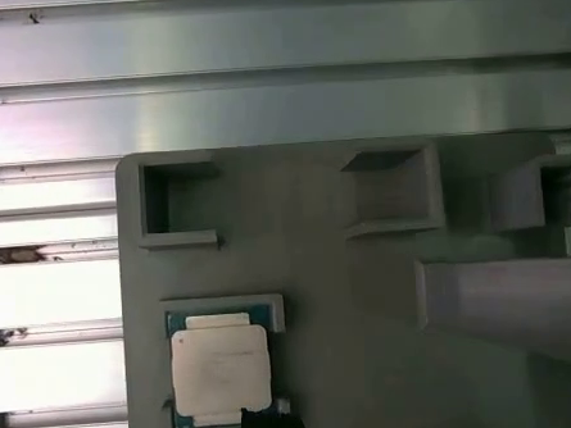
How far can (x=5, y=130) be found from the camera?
24.0 cm

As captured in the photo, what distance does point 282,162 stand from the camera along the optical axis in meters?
0.249

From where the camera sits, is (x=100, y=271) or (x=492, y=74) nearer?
(x=100, y=271)

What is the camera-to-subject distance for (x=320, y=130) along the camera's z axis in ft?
0.843

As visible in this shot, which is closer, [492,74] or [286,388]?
[286,388]

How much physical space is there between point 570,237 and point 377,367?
0.119 meters

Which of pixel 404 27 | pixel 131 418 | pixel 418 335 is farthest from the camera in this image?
pixel 404 27

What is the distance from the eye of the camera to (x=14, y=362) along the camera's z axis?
0.755ft

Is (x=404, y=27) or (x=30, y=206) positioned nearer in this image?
(x=30, y=206)

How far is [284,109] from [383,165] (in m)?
0.056

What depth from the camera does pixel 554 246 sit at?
262mm

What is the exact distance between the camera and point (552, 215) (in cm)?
24.7

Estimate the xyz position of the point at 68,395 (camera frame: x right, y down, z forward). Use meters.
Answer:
(-0.104, 0.088, 0.232)

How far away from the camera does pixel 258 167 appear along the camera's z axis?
24.7cm

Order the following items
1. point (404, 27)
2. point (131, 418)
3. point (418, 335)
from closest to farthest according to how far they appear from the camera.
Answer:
point (131, 418) → point (418, 335) → point (404, 27)

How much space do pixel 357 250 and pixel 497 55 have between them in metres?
0.126

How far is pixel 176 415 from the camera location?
0.219m

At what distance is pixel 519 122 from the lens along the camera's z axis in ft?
0.887

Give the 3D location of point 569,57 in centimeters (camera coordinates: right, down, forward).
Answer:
(14.6, -8.1, 27.9)

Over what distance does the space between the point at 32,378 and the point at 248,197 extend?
0.136 m

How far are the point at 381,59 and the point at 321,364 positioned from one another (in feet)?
0.509

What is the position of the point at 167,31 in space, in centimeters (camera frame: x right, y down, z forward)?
(-5.9, -9.2, 25.5)

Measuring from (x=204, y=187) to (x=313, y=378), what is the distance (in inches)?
4.14
